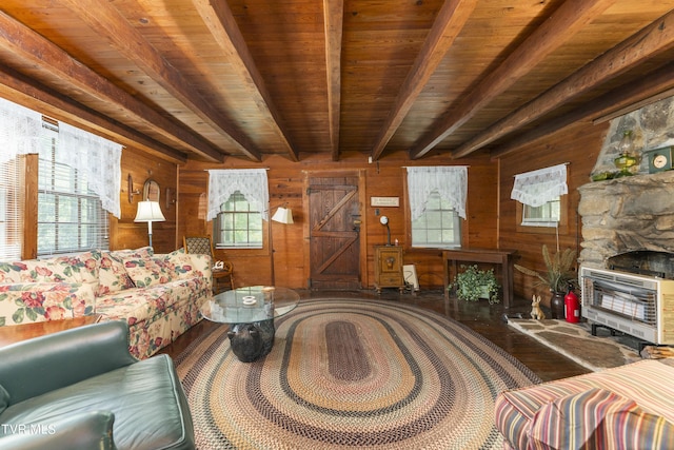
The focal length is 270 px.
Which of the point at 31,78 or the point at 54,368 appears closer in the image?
the point at 54,368

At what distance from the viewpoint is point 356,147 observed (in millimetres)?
4227

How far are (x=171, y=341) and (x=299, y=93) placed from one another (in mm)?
2580

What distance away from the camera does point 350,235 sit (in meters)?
4.50

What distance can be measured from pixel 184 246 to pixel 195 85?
8.46 ft

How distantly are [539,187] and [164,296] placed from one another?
175 inches

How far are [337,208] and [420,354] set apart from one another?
2.72 m

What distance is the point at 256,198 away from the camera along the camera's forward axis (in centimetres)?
441

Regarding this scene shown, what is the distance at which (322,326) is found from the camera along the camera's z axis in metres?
2.82

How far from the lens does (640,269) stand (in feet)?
7.61

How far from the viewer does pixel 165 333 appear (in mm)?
2438

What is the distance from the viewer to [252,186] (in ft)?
14.5

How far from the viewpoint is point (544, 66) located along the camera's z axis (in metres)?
2.04

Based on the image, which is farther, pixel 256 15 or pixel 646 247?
pixel 646 247

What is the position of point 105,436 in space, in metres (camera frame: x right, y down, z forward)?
(-0.56, 0.51, 0.65)

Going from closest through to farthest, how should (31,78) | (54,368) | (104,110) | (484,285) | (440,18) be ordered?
(54,368) < (440,18) < (31,78) < (104,110) < (484,285)

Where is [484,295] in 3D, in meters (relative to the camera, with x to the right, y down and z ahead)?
(2.04, 0.97, 3.73)

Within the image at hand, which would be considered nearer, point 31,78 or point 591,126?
point 31,78

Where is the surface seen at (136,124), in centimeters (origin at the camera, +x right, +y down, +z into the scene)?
(-223, -111, 301)

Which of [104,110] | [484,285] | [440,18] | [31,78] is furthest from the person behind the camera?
[484,285]

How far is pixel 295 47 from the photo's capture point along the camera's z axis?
1.82m

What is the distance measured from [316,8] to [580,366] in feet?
9.79

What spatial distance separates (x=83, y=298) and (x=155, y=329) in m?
0.72
